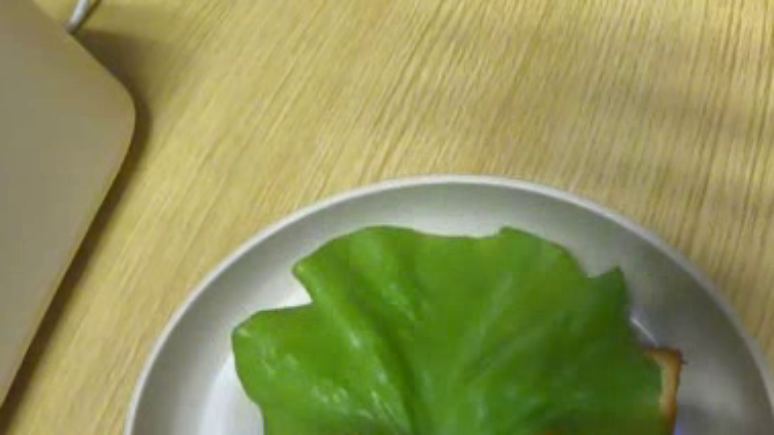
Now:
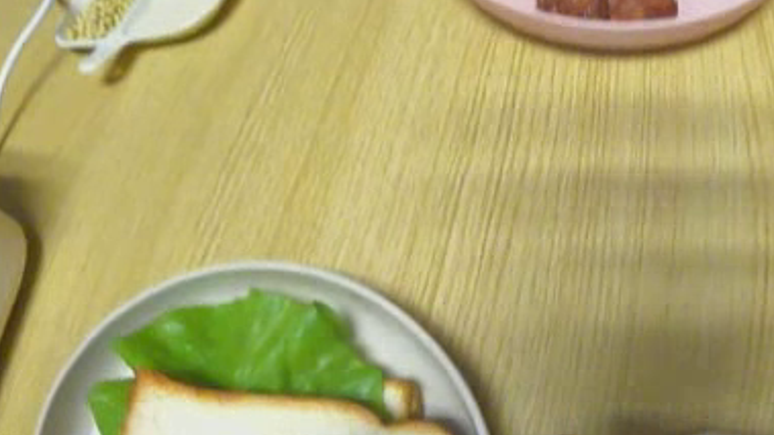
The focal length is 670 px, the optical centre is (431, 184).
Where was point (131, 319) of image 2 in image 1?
[306, 233]
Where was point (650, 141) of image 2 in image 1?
out of view
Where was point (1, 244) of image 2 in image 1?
[103, 112]
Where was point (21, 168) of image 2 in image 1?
[130, 24]
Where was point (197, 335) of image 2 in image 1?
[402, 271]
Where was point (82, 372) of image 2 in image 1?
[222, 294]
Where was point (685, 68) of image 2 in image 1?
out of view
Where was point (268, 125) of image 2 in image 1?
[476, 15]
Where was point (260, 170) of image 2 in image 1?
[466, 66]
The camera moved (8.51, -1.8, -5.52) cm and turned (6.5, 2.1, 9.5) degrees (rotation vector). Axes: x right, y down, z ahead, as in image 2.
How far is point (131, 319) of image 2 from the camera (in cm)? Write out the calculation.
Match in image 1: (306, 233)
Lens distortion: too large to triangulate
Depth by eye ≈ 26.5 cm
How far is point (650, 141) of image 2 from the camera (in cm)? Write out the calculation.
Match in image 1: out of view, so can't triangulate
Depth by eye ≈ 28.8 cm
